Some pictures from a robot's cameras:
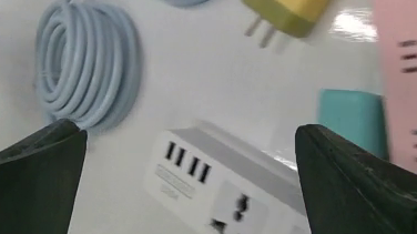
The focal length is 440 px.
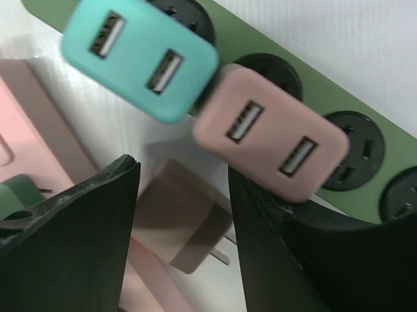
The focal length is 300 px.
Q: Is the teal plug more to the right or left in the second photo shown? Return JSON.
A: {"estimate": "left"}
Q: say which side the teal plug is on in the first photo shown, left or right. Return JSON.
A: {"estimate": "right"}
